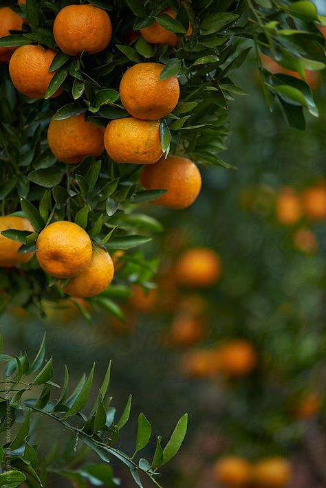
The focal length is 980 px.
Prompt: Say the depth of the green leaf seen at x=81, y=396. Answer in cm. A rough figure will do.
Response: 97

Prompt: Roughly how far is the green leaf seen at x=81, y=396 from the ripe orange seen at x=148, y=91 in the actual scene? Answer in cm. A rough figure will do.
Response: 31

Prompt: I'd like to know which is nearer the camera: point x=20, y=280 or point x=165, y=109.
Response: point x=165, y=109

